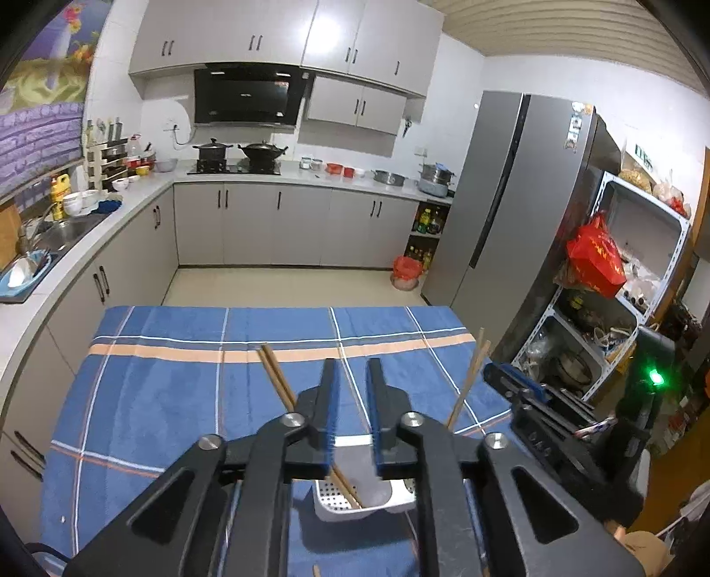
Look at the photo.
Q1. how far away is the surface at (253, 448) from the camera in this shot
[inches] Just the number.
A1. 2.4

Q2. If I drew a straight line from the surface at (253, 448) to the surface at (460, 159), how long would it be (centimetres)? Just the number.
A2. 326.0

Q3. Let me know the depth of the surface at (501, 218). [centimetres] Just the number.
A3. 142.7

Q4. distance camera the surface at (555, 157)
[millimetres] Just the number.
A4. 990

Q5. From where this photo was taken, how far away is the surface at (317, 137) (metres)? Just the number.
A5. 2.134

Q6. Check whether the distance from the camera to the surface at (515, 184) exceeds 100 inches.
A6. Nope.

